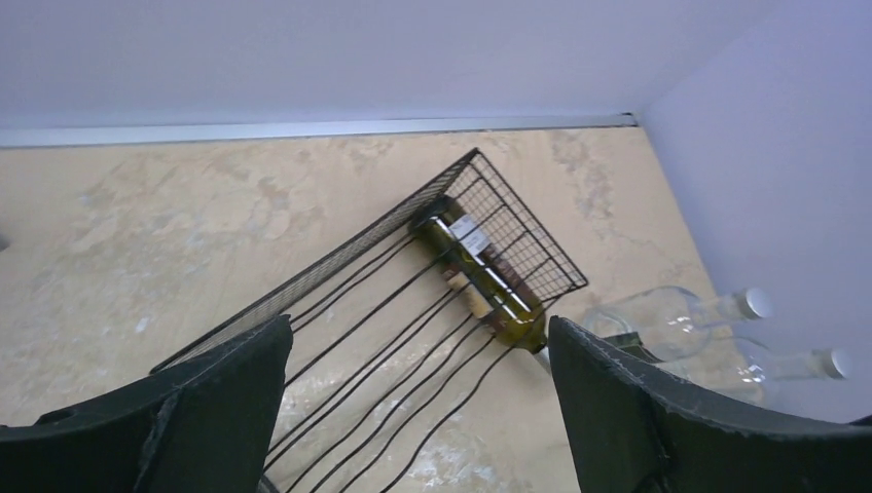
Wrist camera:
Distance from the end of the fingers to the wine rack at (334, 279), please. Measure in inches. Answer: 15.9 in.
